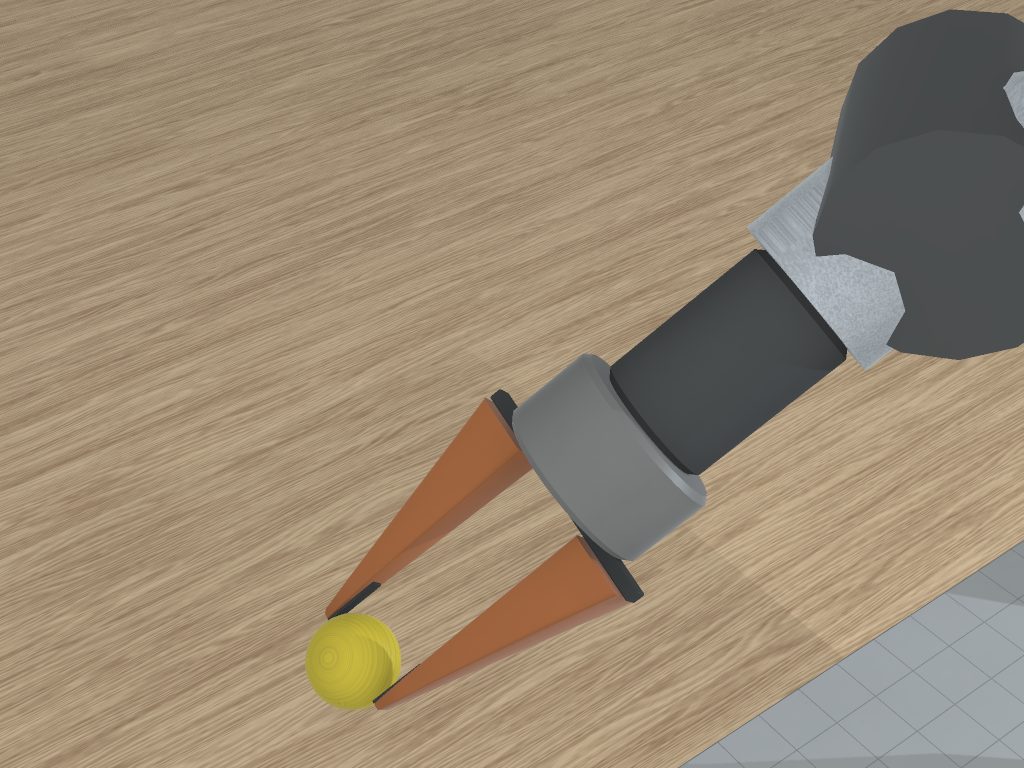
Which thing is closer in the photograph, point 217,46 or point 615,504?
point 615,504

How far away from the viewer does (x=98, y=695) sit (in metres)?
2.029

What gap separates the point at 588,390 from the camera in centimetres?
51.9

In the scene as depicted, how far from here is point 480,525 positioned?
227.6 cm

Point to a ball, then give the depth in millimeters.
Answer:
(352, 660), 555 millimeters

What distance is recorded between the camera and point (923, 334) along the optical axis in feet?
1.650

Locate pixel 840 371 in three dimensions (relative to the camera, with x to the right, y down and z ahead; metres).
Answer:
(0.610, -0.023, 2.555)

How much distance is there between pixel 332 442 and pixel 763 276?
2.002 meters

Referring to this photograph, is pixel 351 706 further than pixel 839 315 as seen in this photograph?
Yes

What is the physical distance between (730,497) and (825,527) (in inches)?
6.46

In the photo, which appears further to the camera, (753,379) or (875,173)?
(753,379)

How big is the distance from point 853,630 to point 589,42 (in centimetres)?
216.8

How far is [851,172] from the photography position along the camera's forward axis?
472 mm

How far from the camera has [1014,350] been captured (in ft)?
8.463

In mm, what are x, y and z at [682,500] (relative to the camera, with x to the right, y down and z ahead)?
(64, 44, 520)

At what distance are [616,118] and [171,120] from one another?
1.133 meters

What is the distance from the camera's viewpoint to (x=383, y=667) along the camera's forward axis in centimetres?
56.0

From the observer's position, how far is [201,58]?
12.490ft
